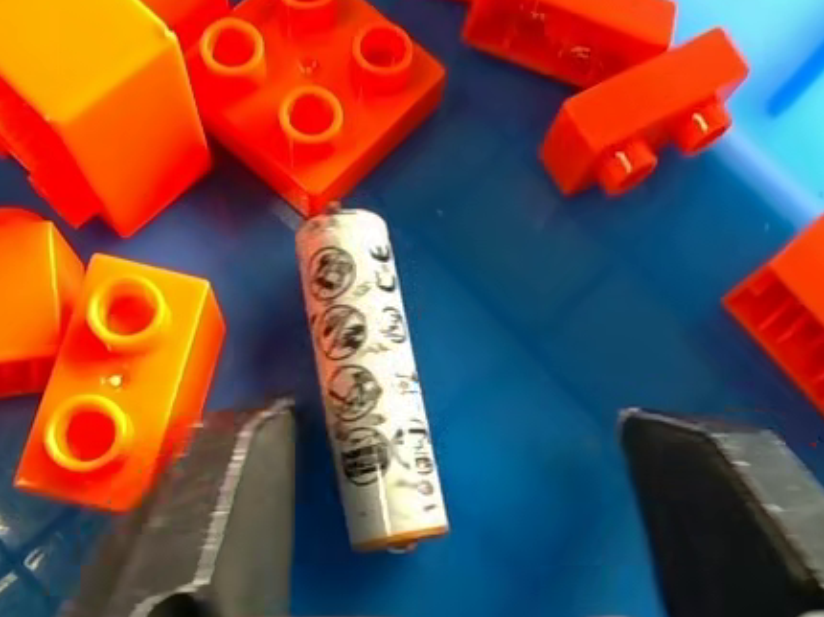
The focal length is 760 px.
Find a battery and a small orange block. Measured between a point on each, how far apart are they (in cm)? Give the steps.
Battery: pixel (376, 422), depth ≈ 10.0 cm
Small orange block: pixel (309, 85), depth ≈ 11.5 cm
Offset across the image ≈ 5.2 cm
Depth offset = 11.5 - 10.0 = 1.5 cm
Straight-line distance = sqrt(offset across the image^2 + depth offset^2) = sqrt(5.2^2 + 1.5^2) = 5.4 cm
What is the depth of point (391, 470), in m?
0.098
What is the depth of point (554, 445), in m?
0.116
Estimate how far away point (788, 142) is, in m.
0.125
